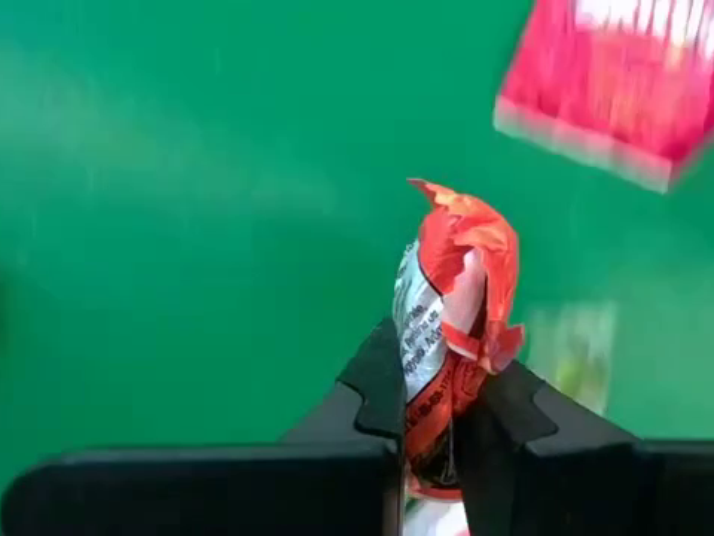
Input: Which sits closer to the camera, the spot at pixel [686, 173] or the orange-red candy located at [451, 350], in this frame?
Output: Going with the orange-red candy located at [451, 350].
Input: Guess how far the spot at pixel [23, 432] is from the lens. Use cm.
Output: The depth is 21.3 cm.
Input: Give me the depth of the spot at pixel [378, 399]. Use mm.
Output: It's 69 mm away.
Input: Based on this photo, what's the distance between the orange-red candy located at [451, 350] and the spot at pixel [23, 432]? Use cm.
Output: Around 21.6 cm.
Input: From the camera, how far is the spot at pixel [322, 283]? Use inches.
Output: Looks like 7.4 in.
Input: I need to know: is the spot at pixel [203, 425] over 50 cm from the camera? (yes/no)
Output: no
